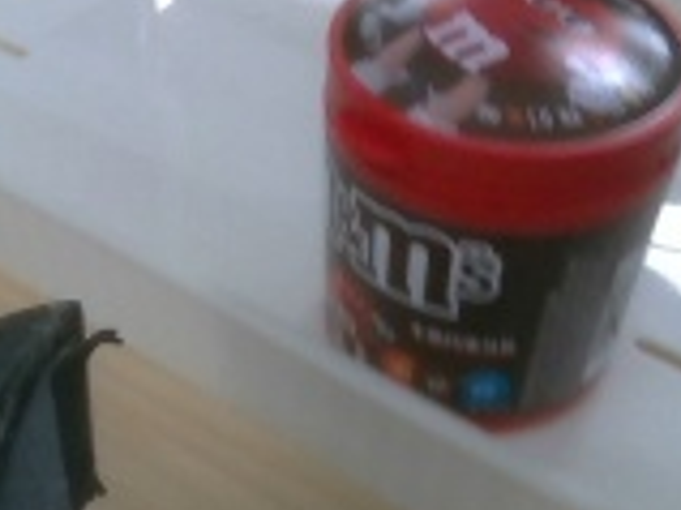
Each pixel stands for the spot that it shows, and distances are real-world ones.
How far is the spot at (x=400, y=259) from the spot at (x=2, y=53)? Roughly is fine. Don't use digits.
One hundred eighty-four millimetres
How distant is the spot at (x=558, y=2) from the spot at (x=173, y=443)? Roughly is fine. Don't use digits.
One hundred forty-one millimetres
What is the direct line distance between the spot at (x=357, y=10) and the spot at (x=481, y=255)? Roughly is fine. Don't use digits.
Fifty millimetres
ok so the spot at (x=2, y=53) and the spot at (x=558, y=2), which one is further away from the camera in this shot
The spot at (x=2, y=53)
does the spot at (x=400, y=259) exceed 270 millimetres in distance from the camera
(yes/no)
No
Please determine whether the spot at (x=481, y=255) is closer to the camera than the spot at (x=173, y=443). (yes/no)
Yes
